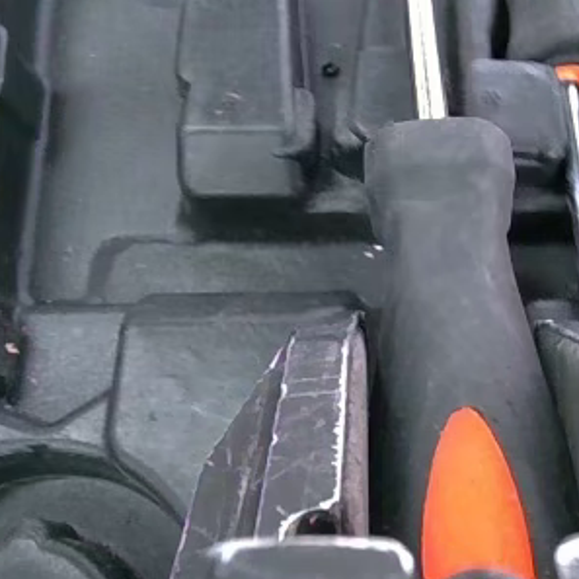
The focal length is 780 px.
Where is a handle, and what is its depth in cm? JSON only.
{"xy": [455, 347], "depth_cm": 8.8}
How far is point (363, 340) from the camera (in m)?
0.10
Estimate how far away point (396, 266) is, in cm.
9.6
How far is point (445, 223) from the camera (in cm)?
9.6
